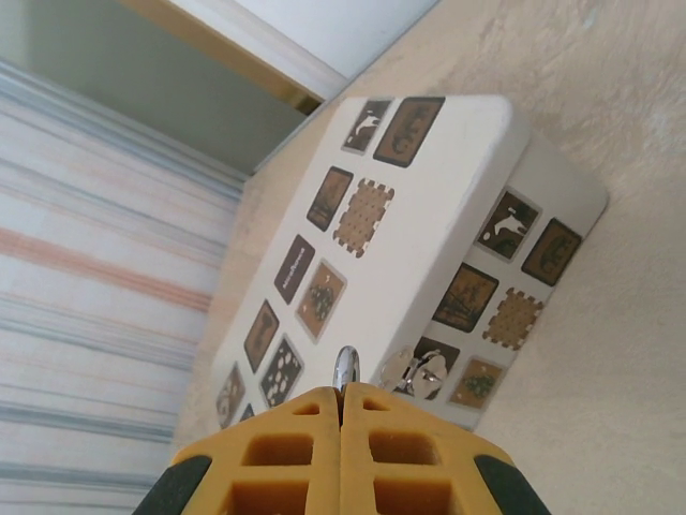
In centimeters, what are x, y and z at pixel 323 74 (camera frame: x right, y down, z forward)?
(-2.7, -28.5, 66.6)

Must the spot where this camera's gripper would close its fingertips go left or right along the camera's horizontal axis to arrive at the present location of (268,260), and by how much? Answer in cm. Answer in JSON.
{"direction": "left", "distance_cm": 5.5}

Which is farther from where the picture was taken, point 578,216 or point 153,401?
point 153,401

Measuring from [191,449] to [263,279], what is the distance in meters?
0.251

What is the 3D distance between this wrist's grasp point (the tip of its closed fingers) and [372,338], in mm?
91

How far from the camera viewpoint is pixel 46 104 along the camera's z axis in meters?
0.701

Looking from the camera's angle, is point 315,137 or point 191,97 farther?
point 191,97

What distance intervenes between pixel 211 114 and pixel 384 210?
66.9 centimetres

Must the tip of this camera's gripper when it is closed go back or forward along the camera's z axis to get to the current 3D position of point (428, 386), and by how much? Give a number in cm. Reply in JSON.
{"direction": "forward", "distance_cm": 10.2}

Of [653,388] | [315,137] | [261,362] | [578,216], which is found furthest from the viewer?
[315,137]

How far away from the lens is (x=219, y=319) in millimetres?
646

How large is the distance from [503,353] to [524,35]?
0.756 ft

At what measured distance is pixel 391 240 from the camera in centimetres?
19.7

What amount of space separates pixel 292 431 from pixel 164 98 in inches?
32.01

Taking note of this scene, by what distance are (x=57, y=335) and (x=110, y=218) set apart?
0.205 meters

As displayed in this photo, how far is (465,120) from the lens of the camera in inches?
7.21

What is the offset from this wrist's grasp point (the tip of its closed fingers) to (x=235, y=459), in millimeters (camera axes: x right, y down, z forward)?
(-17, -3, -30)

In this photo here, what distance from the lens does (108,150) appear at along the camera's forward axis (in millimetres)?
735

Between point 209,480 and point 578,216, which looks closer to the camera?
point 209,480

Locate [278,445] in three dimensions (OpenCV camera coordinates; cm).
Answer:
(-1.1, 3.3, 7.3)

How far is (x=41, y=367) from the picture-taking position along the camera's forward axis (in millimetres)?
613

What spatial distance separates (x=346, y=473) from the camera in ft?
0.198

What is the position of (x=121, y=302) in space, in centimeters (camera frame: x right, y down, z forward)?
(-36.3, 7.8, 69.6)

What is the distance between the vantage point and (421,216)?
18.5 centimetres

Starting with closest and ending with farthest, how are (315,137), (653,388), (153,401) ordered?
(653,388) < (315,137) < (153,401)

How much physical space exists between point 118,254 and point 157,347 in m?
0.169

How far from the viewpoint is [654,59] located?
0.701 feet
